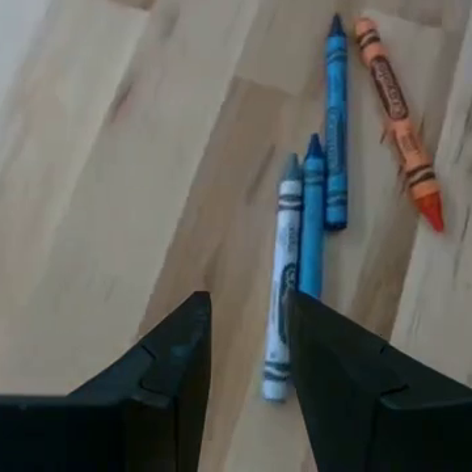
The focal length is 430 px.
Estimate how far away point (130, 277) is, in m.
0.16
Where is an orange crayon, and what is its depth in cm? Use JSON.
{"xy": [417, 165], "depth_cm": 16.0}
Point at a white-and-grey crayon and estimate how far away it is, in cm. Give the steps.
Pixel: (289, 210)
Endpoints: (274, 400), (293, 153)
Size in the image = sqrt((293 - 274)**2 + (400 - 153)**2) = 248 px
Physical size ~ 9.3 cm
Distance from the camera = focal length * physical size / size in the image = 430 * 9.3 / 248 = 16.1 cm
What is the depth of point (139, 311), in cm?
15.9
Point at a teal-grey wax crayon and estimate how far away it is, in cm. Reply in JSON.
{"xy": [336, 43], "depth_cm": 17.3}
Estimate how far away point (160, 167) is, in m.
0.17
